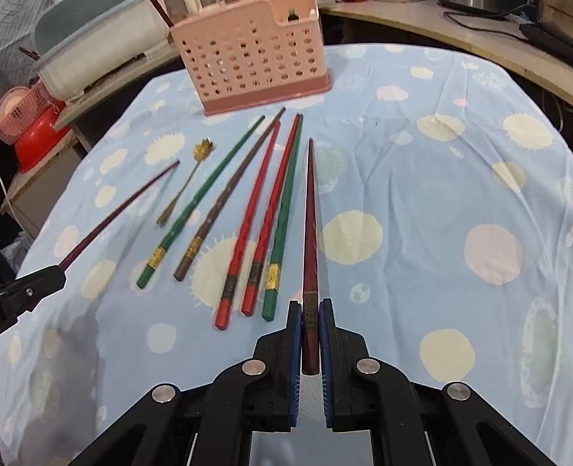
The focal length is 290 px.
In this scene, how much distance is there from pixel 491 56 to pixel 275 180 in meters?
0.45

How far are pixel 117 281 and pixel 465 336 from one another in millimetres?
278

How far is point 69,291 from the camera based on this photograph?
9.48 inches

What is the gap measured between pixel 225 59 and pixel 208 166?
0.15m

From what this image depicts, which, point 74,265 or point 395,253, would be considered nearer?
point 395,253

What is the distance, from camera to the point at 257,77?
1.108 feet

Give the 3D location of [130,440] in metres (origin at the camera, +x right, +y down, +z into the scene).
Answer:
(-0.036, 0.045, 0.046)

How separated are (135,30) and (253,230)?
27.84 inches

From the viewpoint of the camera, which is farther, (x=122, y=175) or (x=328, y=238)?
(x=122, y=175)

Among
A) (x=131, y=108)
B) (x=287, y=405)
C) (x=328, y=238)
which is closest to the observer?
(x=287, y=405)

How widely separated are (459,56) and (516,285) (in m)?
0.40

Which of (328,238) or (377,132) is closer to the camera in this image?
(328,238)

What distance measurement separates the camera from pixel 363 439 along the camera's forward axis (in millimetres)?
123

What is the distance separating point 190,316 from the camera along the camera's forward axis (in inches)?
7.77

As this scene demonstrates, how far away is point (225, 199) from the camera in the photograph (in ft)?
0.86

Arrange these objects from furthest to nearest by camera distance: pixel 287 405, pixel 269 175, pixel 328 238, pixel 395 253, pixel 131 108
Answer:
pixel 131 108, pixel 269 175, pixel 328 238, pixel 395 253, pixel 287 405

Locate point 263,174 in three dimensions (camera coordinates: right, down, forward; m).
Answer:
(-0.022, -0.055, 0.270)

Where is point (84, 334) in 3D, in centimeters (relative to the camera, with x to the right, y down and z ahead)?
(-18.3, 8.8, 20.4)

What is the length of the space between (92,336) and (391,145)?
0.32m

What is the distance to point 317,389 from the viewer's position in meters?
0.15

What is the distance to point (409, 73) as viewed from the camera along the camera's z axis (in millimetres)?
338

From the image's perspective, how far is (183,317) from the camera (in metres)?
0.20

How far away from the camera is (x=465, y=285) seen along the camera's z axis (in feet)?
0.53
